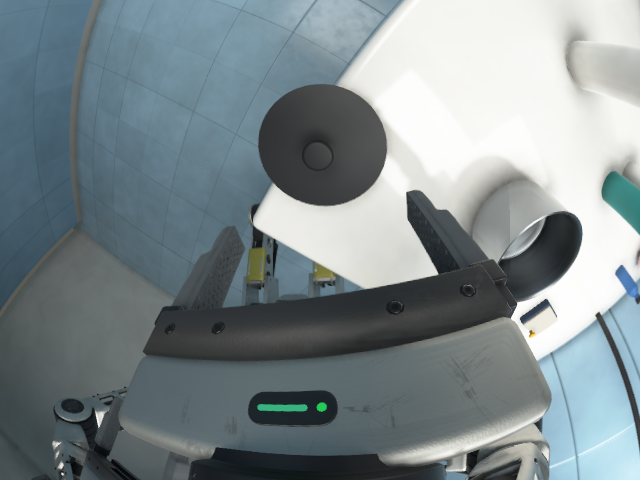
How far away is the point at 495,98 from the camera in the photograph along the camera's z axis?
0.206 m

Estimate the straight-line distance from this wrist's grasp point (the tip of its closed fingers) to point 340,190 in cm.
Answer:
16.6

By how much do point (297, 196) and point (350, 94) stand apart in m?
0.150

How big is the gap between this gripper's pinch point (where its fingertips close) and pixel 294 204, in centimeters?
19.6

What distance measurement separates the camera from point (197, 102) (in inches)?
41.06

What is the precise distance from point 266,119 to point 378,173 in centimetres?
15.3

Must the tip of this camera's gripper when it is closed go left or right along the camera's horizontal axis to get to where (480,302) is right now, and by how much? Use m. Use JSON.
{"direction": "right", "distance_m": 0.041}

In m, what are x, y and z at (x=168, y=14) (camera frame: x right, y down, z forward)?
(-0.813, -1.210, 0.705)

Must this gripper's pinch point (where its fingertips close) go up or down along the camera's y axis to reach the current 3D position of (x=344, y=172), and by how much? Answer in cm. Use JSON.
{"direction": "up", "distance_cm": 7.2}

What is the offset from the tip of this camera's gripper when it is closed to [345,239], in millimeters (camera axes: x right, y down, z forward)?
(39, 11, 215)

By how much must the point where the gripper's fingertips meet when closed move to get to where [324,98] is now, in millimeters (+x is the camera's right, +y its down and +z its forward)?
(5, -146, 87)

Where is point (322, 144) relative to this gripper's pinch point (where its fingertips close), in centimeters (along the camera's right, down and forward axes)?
(0.2, -9.0, 9.4)

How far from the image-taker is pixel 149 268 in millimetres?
2002

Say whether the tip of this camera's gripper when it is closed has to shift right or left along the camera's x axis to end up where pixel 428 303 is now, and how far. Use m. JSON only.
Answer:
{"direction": "right", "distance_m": 0.027}

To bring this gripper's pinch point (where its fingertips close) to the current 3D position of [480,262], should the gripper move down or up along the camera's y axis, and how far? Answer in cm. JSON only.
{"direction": "down", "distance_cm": 2.0}

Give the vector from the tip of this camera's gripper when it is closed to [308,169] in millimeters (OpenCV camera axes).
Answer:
(-15, -76, 142)

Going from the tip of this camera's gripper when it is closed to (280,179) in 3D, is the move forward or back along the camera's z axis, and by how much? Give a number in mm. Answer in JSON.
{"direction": "forward", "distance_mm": 157}

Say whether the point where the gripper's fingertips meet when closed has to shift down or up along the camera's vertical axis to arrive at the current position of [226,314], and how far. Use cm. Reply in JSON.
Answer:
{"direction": "down", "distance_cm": 3.5}

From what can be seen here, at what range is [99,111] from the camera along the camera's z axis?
1.049m

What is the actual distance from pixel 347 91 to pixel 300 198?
0.153m
